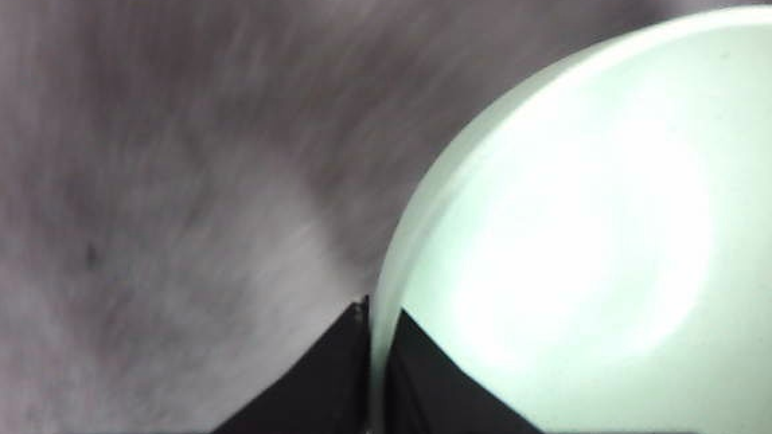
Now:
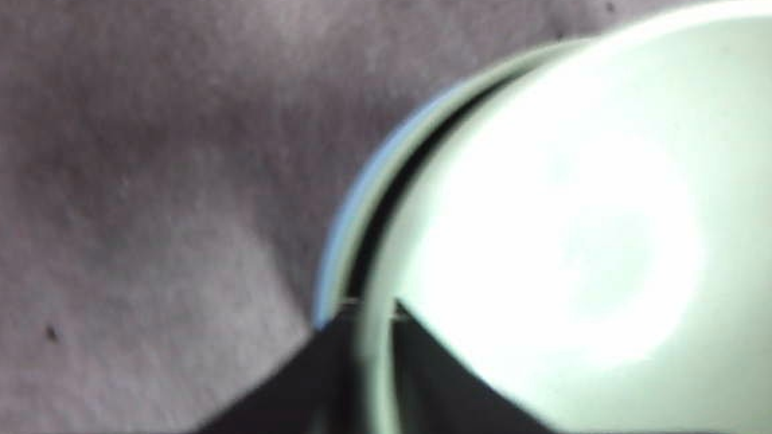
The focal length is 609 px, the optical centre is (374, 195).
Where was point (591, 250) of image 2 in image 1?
out of view
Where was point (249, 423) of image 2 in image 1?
on the gripper
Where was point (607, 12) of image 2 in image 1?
out of view
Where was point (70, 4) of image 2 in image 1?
out of view
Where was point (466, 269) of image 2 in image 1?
out of view
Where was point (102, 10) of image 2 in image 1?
out of view
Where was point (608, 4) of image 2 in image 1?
out of view
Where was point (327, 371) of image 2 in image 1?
on the gripper
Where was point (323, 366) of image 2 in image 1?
on the gripper
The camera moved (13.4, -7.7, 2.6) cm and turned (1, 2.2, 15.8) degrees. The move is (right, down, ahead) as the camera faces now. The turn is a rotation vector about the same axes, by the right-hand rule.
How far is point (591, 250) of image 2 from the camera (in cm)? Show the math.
Same point in image 1: out of view, so can't triangulate
Estimated depth ≈ 16.0 cm
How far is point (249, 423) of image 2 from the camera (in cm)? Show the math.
Same point in image 1: it moves with the camera, so can't triangulate
Estimated depth ≈ 8.1 cm
